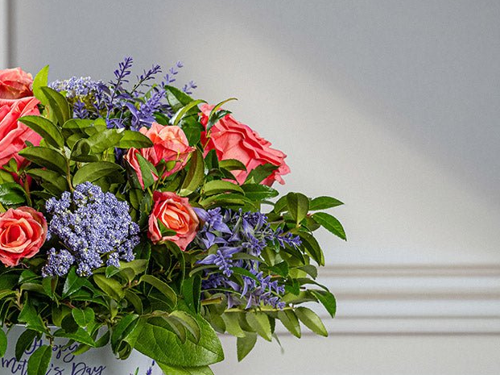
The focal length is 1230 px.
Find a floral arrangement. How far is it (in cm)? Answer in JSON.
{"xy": [69, 232], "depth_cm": 88.7}
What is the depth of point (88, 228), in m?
0.89
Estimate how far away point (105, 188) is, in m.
0.92
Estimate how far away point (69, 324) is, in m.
0.92
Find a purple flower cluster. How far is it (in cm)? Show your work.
Position in the image: (121, 96)
Edges: (51, 86), (194, 86)
Span in the image = 194 - 51 = 143 px
Physical span ≈ 11.4 cm
Distance = focal length × physical span / span in the image = 1230 × 11.4 / 143 = 98.1 cm
